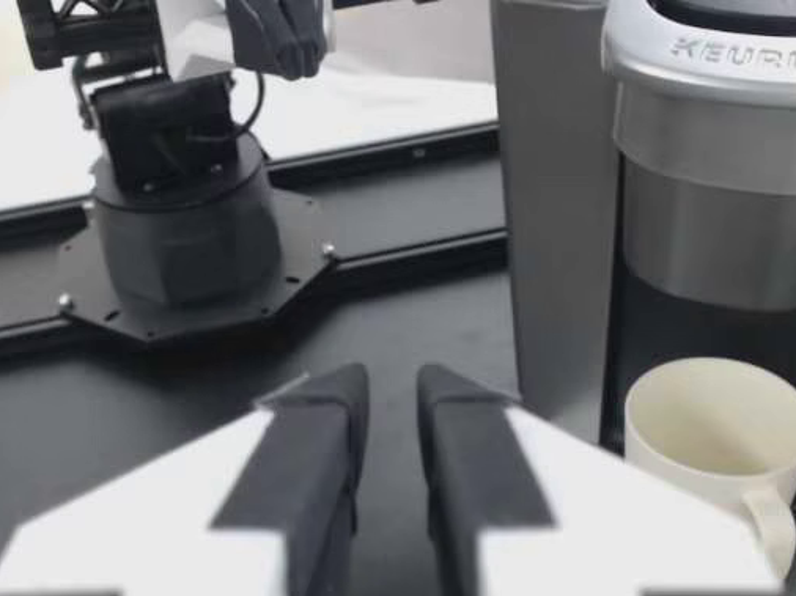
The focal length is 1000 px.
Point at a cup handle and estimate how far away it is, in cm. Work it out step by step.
Location: (773, 519)
Opposite edges: (760, 490), (791, 567)
Span in pixels = √((791 − 760)² + (567 − 490)²) = 83 px
True span ≈ 3.4 cm
Distance from the camera = focal length × true span ÷ span in pixels = 1000 × 3.4 ÷ 83 = 41.0 cm
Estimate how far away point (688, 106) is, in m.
0.32
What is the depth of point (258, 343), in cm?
69.6
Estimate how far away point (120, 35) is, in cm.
58.2
